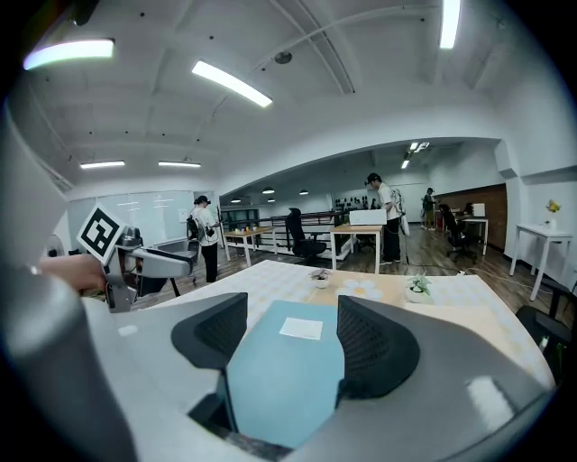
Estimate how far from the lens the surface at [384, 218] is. Roughly 185 cm
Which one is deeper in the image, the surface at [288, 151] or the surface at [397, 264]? The surface at [288, 151]
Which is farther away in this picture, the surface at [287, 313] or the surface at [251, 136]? The surface at [251, 136]
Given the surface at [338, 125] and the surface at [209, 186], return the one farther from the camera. The surface at [209, 186]
